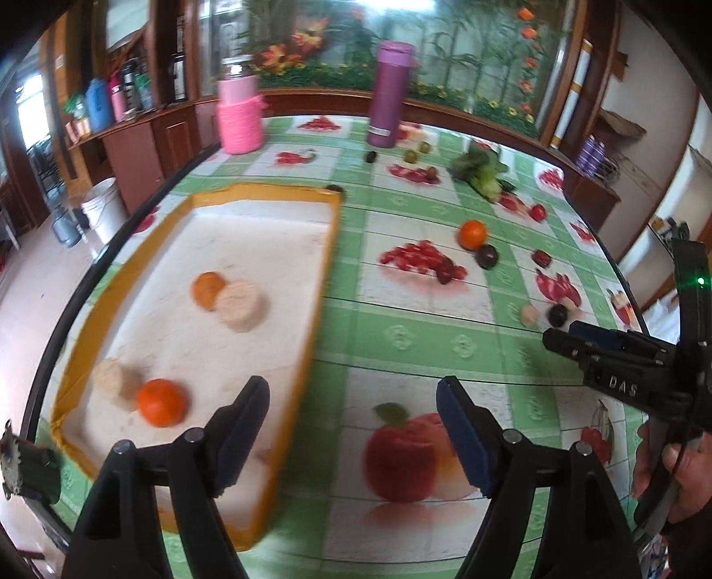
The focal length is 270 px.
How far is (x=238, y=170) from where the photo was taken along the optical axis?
36.3cm

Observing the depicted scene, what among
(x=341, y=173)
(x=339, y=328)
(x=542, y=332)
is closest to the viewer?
(x=339, y=328)

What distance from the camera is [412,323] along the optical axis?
0.225m

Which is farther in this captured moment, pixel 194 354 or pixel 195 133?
pixel 195 133

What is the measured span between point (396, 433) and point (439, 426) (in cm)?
3.2

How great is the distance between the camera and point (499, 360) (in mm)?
211

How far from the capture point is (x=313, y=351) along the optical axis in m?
0.200

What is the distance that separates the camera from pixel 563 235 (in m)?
0.371

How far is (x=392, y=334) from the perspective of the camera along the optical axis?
217 mm

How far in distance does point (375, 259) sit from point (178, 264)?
0.202 meters

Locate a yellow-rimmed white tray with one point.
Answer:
(327, 250)

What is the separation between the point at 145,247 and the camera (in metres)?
0.209

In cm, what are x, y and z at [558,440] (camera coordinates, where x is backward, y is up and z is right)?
(-16.6, -11.6, 18.0)

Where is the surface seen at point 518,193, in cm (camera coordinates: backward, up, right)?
(-43.3, 22.5, 32.8)

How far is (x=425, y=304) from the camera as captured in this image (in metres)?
0.238

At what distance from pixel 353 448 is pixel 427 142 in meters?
0.585

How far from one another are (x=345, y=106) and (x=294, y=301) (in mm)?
1152

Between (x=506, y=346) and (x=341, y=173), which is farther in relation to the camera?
(x=341, y=173)
